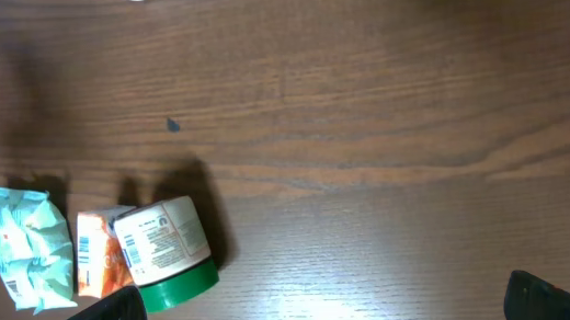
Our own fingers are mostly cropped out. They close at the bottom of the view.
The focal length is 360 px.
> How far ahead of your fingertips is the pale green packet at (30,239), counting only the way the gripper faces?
approximately 0.217 m
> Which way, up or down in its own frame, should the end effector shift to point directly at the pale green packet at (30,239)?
down
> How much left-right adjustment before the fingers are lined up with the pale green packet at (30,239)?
0.283 m to the left
